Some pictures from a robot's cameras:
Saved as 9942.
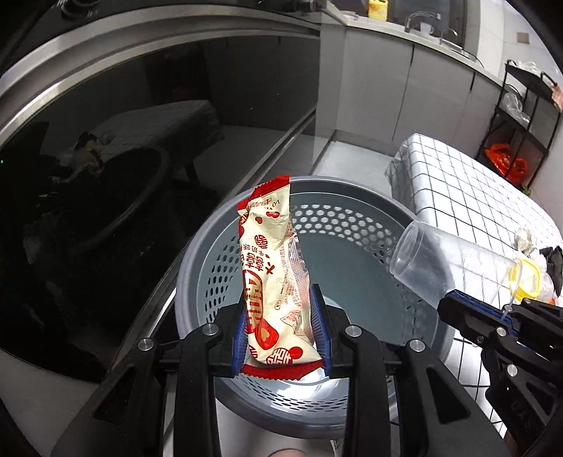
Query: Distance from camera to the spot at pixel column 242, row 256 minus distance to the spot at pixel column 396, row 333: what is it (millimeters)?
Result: -122 millimetres
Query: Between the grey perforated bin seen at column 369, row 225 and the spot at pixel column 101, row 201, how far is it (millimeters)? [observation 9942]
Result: 301 millimetres
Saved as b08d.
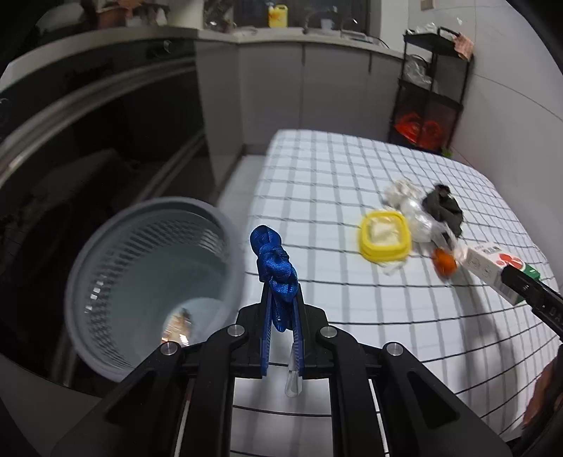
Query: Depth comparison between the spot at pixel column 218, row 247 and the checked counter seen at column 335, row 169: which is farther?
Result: the checked counter seen at column 335, row 169
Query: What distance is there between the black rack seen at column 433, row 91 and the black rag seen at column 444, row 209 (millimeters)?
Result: 747 millimetres
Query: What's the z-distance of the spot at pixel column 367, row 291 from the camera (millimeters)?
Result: 222 millimetres
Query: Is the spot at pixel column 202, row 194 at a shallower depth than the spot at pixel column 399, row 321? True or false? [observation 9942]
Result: false
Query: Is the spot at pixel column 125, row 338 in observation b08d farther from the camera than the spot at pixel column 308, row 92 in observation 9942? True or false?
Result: false
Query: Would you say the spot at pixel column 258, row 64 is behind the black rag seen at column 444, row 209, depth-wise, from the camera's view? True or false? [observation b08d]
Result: true
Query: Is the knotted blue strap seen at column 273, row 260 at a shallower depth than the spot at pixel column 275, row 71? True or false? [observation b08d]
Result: true
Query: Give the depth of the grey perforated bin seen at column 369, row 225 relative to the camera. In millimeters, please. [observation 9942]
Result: 261 millimetres
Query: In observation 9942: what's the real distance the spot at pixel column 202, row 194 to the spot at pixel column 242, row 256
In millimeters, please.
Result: 214 millimetres
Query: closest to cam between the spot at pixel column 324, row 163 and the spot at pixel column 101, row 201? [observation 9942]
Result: the spot at pixel column 101, row 201
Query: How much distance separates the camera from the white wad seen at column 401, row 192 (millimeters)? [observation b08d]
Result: 294 millimetres
